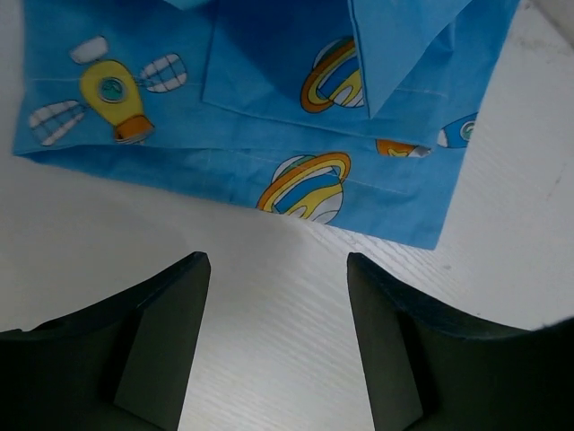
In this photo, does the spot at pixel 421,44 lie less than 7 cm from the point the shot was taken from? (yes/no) Answer: no
How far off is the spot at pixel 200,156 from the spot at pixel 98,13? Answer: 7.3 cm
Check whether the distance from the camera to the spot at pixel 377,413 exceeds 4 cm. (yes/no) Answer: yes
In this image, which is closer: the spot at pixel 303,409 or the spot at pixel 241,118? Answer: the spot at pixel 241,118
what depth is the spot at pixel 200,156 at Answer: 16.6 cm
What is the depth value of the spot at pixel 98,13? Answer: 14.9 cm
How far does the camera sit from the spot at pixel 291,42? Answer: 16.3 cm
